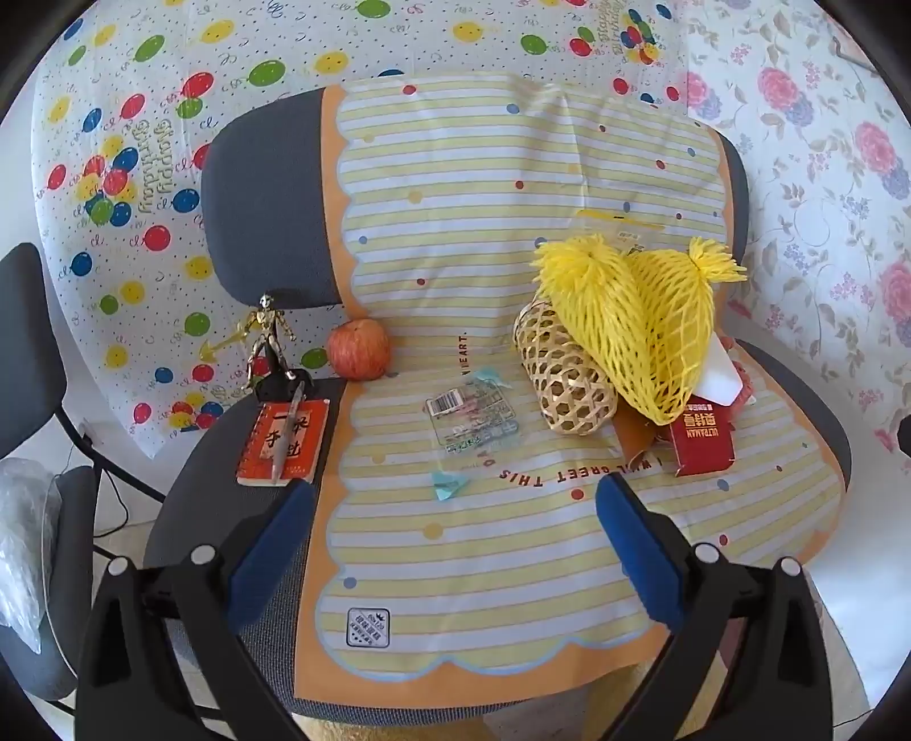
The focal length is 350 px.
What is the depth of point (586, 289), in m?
0.213
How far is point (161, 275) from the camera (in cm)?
38.9
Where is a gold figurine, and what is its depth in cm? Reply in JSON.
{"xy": [263, 317], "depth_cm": 35.1}
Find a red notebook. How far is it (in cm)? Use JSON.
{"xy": [254, 469], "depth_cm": 27.6}
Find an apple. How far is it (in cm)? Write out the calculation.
Pixel: (356, 346)
Opposite edges: (327, 355), (389, 345)
Size in pixels = √((389 − 327)² + (355 − 345)²) = 63 px
Actual size ≈ 7.2 cm
Depth = focal length × actual size / size in pixels = 350 × 7.2 / 63 = 40.0 cm
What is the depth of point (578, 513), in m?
0.233
